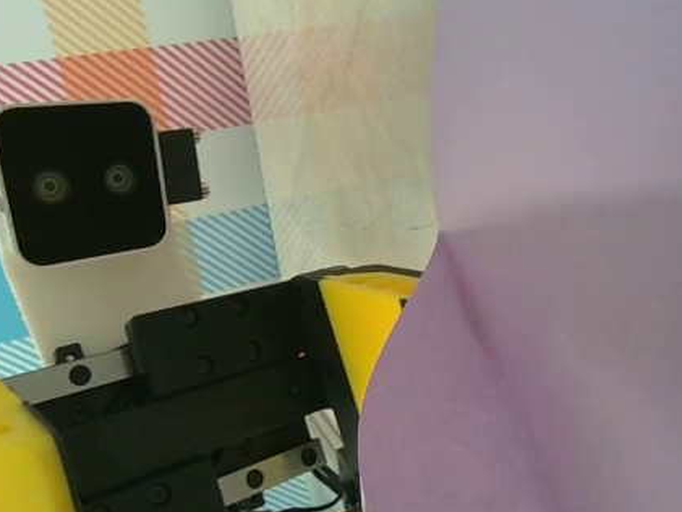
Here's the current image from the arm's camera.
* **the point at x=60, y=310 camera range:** 7.2 inches.
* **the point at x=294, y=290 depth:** 8.1 inches.
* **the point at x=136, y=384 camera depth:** 7.3 inches.
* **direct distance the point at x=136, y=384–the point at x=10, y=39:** 20.7 inches.
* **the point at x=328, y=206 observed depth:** 18.3 inches.
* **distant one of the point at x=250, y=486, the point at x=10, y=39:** The point at x=10, y=39.
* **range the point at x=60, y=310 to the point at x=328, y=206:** 11.6 inches.
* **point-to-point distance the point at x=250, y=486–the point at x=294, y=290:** 2.5 inches.
